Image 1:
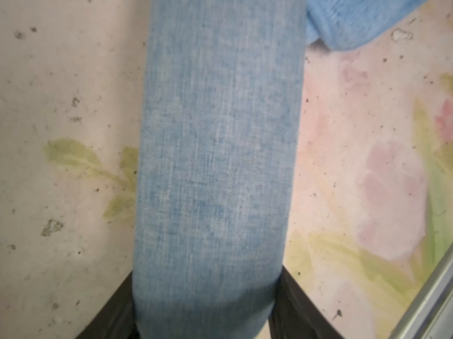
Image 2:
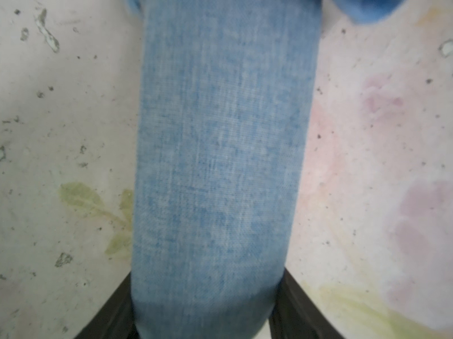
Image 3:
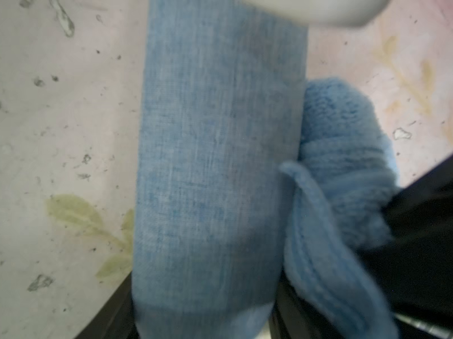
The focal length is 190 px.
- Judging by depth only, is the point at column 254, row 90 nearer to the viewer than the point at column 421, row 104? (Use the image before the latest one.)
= yes
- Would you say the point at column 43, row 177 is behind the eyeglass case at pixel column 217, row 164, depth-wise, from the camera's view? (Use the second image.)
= yes
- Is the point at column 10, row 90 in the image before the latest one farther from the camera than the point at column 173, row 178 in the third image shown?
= yes
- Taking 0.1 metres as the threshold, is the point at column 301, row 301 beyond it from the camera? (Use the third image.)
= no
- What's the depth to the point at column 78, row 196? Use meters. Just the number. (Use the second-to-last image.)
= 0.093
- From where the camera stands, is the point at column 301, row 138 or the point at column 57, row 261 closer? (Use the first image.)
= point at column 57, row 261
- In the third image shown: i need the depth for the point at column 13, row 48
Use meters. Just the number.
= 0.067
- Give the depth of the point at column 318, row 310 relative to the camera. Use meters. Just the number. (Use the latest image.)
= 0.072
